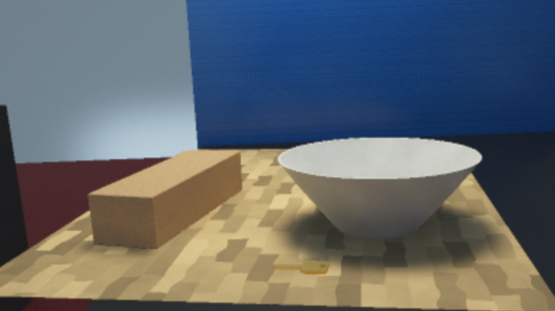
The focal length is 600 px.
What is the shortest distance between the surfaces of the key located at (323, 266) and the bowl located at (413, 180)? ~54 millimetres.
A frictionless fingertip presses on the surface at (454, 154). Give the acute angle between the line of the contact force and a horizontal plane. ~35°.
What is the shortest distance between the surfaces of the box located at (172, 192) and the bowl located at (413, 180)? ~91 millimetres.
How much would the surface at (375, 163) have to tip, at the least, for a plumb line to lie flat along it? ~38°.
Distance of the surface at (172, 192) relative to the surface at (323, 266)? ~170 millimetres.
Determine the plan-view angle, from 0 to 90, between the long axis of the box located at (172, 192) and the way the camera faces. ~19°.
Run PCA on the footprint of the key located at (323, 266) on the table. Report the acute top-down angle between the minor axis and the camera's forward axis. ~10°.
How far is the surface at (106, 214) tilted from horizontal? ~90°.
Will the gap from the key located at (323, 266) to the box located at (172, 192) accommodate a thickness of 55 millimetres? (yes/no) Yes.
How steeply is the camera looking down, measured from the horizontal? ~11°.
